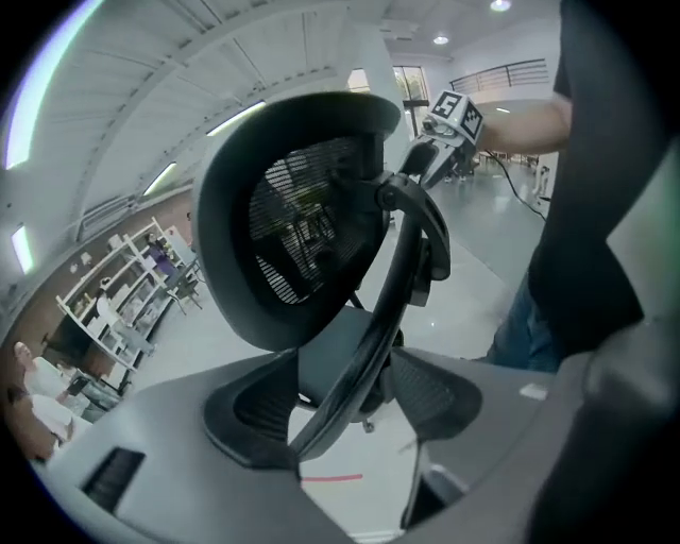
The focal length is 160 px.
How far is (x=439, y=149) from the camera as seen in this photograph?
0.229m

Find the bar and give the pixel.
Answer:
(394, 287)

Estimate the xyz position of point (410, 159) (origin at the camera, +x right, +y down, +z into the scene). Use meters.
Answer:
(0.140, -0.228, 0.276)

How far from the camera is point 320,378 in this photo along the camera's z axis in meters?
0.640

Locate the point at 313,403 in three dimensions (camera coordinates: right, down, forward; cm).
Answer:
(-12.3, 57.9, 57.9)

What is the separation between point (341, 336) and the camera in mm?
749

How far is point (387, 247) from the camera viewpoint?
7.047 ft

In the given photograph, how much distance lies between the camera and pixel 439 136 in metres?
0.229

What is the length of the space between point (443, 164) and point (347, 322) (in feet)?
2.429

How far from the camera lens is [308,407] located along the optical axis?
559 mm

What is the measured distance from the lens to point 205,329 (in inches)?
74.28

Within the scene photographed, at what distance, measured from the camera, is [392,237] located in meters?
2.274
